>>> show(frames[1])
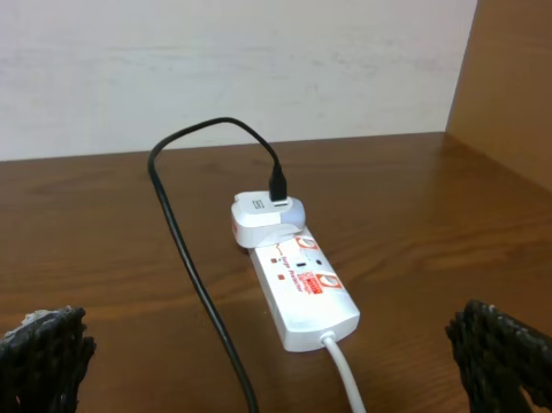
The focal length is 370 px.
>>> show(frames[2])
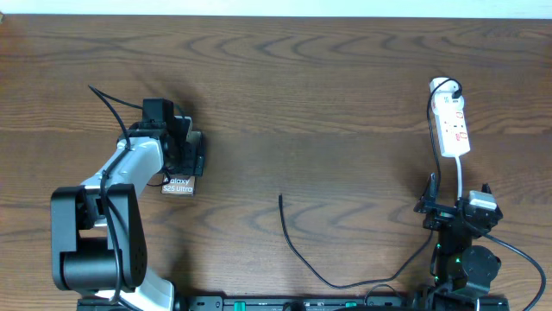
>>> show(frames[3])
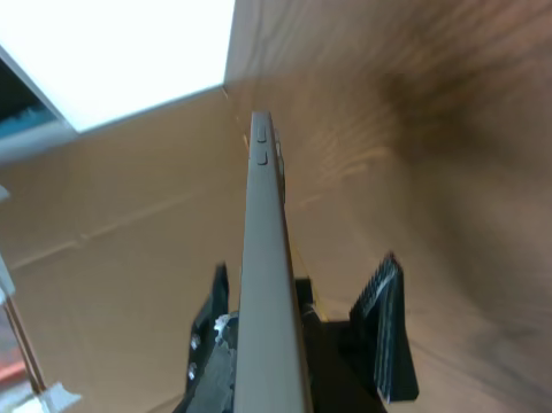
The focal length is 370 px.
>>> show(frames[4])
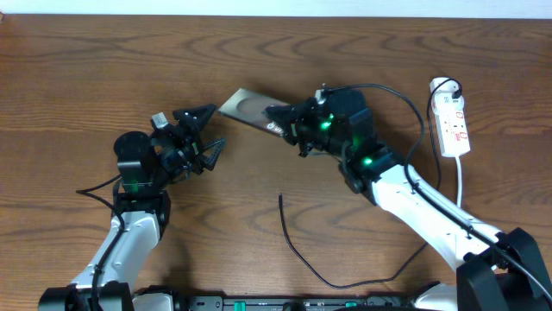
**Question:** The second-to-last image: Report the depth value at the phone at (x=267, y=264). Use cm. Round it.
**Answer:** about 8 cm

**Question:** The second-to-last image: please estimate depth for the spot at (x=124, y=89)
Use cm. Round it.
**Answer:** about 72 cm

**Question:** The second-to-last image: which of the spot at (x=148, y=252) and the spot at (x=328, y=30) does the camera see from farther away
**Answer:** the spot at (x=148, y=252)

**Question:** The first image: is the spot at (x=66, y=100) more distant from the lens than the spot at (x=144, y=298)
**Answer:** yes

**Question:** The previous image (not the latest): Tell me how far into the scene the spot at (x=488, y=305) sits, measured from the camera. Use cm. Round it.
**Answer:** about 34 cm

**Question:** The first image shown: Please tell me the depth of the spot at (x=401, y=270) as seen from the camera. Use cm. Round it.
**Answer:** about 37 cm

